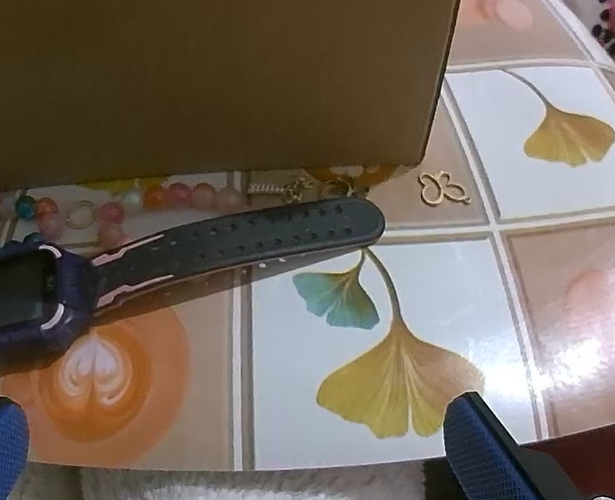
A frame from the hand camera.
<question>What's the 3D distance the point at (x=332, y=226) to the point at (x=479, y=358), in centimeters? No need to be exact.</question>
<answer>It comes to 7 cm.</answer>
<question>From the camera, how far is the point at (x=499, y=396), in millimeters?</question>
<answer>151 mm from the camera.</answer>
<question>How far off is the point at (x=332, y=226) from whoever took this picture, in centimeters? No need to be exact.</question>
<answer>18 cm.</answer>
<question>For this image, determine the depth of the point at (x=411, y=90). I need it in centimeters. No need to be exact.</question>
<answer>Its depth is about 17 cm.</answer>
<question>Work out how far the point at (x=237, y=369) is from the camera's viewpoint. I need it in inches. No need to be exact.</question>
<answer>Approximately 6 in.</answer>
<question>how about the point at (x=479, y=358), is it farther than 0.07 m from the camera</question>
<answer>yes</answer>
